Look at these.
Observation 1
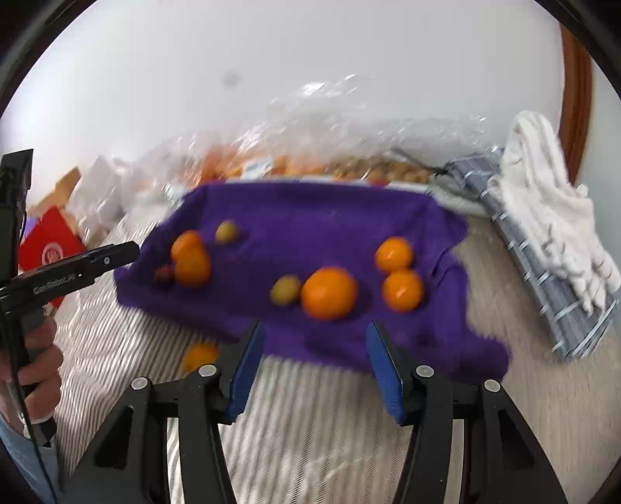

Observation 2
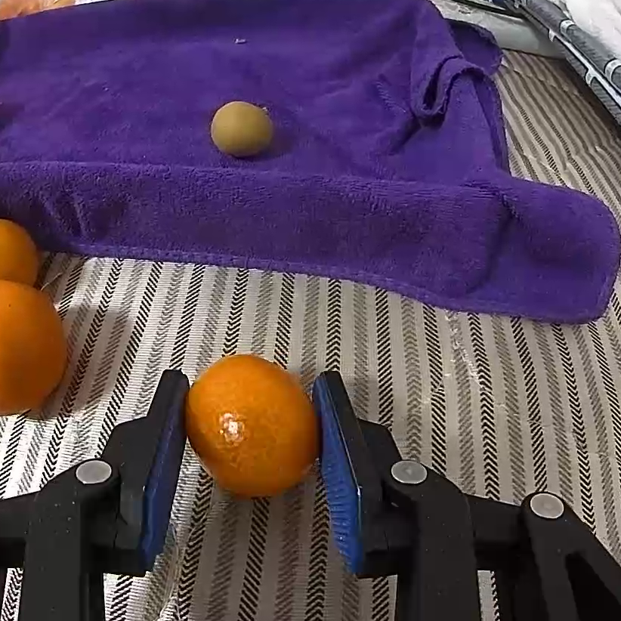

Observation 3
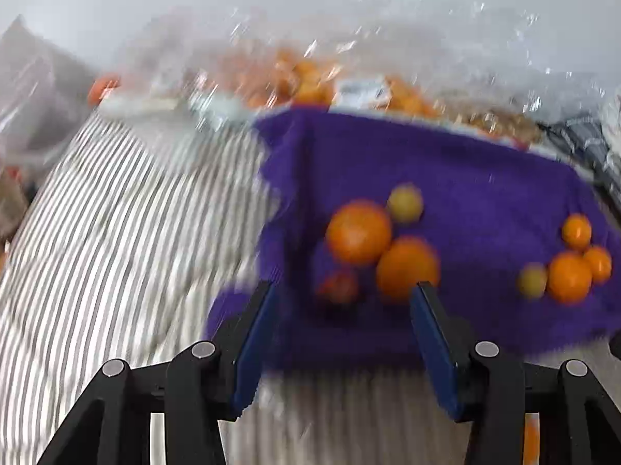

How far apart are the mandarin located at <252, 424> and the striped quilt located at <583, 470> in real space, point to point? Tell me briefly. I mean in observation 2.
~10.0 cm

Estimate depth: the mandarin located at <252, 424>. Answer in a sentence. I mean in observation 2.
The depth is 9.4 cm.

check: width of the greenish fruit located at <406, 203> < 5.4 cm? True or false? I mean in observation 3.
True

